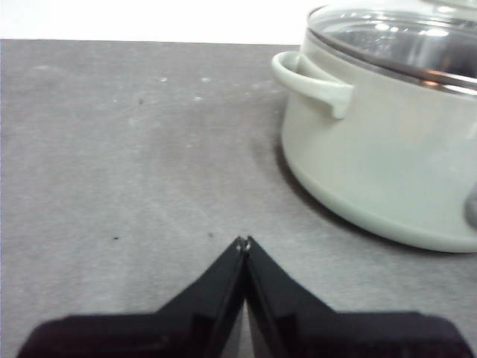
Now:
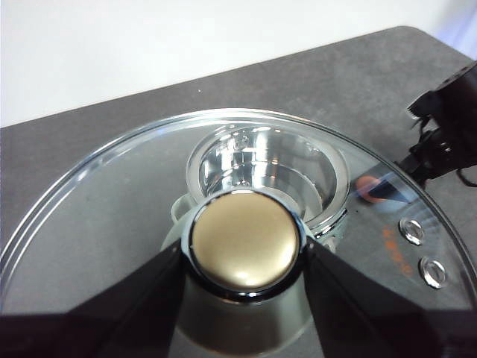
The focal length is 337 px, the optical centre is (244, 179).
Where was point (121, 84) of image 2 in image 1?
[217, 26]
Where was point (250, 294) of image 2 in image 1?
moved
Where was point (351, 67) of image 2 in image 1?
out of view
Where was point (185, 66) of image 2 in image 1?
[294, 25]
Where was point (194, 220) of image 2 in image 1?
moved
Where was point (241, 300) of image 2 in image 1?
moved
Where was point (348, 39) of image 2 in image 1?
out of view
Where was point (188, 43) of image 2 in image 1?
out of view
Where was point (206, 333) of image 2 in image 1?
moved
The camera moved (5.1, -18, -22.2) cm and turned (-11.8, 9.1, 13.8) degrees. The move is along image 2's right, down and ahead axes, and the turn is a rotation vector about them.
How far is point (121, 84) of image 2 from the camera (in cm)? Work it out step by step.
Same point in image 1: (217, 26)
Lens distortion: small
Corrected for the turn = (217, 26) rotated by (11.8, -9.1, -13.8) degrees = (104, -55)
Parallax in y = -55 - 84 = -139 px
Pixels from centre = -55 - 179 = -234 px
Depth = (focal length · move down - pixels from centre · move ahead) / parallax = (337 · (-18) - (-234) · (-22.2)) / (-139) = (-6066 - 5194.8) / (-139) = -11260.8 / (-139) = 81.0 cm
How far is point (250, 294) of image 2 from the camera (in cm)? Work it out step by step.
Same point in image 1: it moved, so can't triangulate
Estimated depth ≈ 10.1 cm
